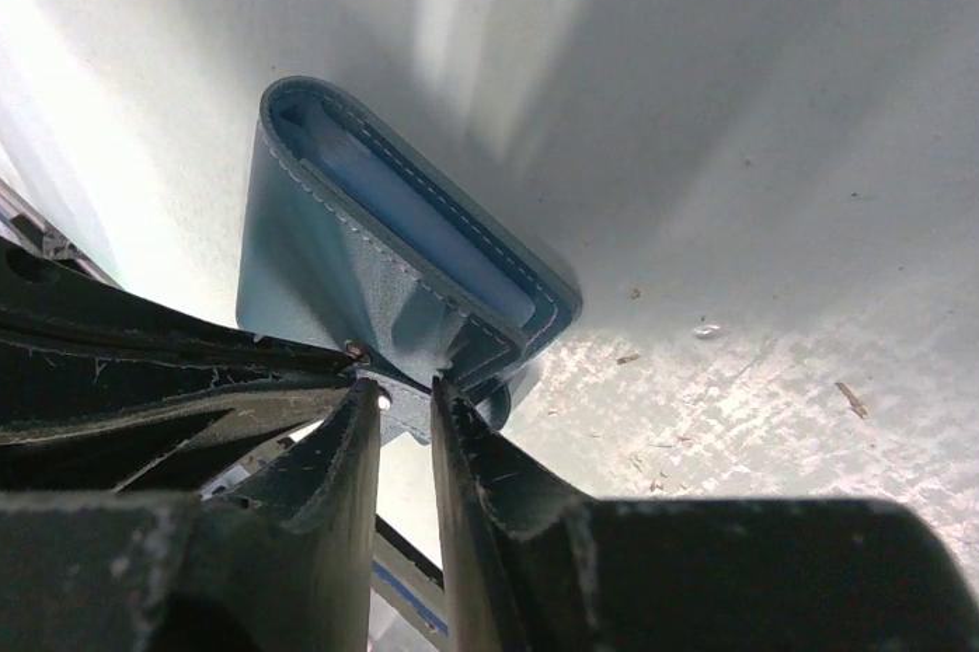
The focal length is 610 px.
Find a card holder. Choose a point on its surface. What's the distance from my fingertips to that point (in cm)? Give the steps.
Where the fingertips would meet: at (405, 387), depth ≈ 14.9 cm
Card holder: at (387, 276), depth ≈ 13.0 cm
Ahead = object depth - fingertip depth = 13.0 - 14.9 = -1.9 cm
Right of the fingertips ≈ -0.4 cm
Down from the fingertips ≈ -2.6 cm
Distance = sqrt(ahead^2 + right^2 + down^2) = sqrt((-1.9)^2 + (-0.4)^2 + (-2.6)^2) = 3.2 cm
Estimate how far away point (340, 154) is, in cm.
12.3
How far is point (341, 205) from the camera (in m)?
0.124
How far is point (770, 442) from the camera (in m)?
0.109
